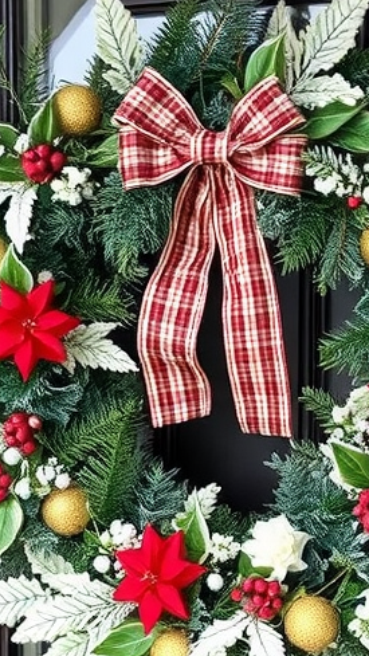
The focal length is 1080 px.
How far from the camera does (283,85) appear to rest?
3.04 ft

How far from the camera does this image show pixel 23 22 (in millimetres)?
1148

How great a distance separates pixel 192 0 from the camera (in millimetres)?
971

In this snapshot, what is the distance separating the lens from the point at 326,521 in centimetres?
92

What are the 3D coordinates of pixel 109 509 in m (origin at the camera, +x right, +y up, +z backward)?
(-0.07, -0.16, -0.96)

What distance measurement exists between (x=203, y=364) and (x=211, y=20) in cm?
33

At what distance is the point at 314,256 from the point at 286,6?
10.4 inches

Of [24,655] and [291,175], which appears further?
[24,655]

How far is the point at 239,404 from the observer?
97 centimetres

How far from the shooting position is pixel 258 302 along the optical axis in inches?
37.1

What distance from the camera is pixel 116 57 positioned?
97 centimetres

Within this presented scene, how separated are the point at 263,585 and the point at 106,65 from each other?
0.48 meters

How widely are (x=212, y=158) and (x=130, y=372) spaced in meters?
0.23

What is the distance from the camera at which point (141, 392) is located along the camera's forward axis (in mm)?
1065

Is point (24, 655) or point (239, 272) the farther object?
point (24, 655)

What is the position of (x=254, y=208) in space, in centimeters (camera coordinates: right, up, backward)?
(6, 10, -95)

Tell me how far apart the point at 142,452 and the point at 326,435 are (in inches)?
7.0

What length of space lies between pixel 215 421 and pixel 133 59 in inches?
14.1

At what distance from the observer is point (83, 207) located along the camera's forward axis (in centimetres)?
99

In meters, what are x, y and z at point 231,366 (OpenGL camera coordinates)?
(0.04, -0.03, -0.97)
